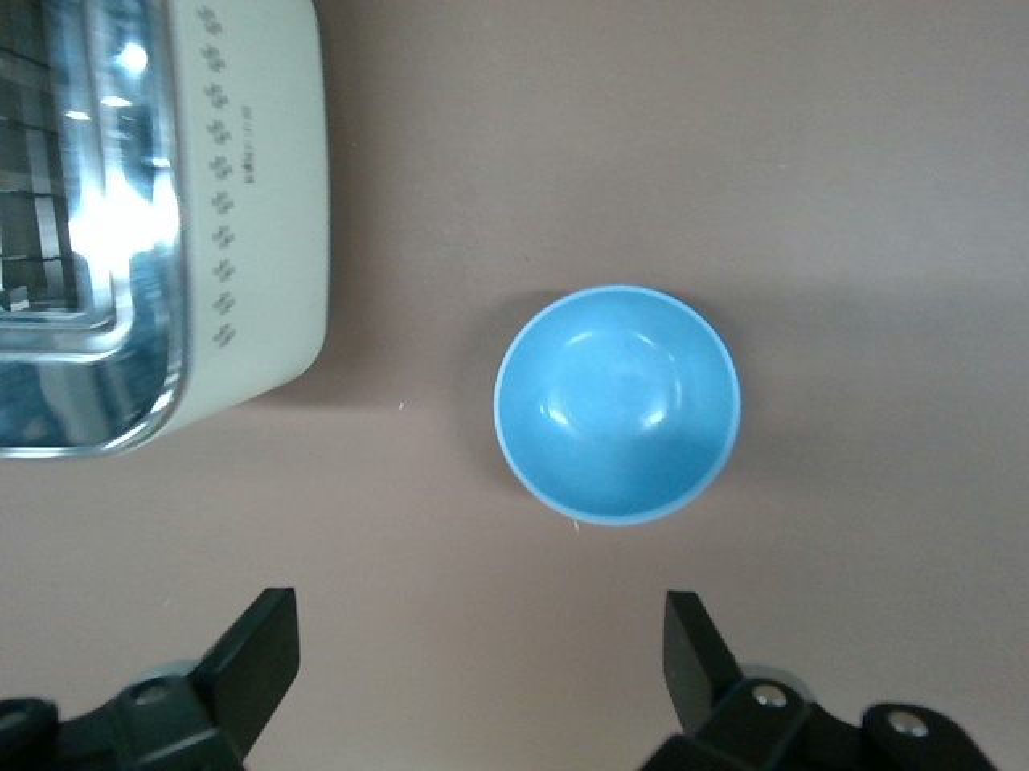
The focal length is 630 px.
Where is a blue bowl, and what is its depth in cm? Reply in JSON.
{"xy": [616, 397], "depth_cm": 37.5}
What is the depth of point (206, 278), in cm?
23.5
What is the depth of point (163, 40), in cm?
20.8
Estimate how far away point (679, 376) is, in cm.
36.4
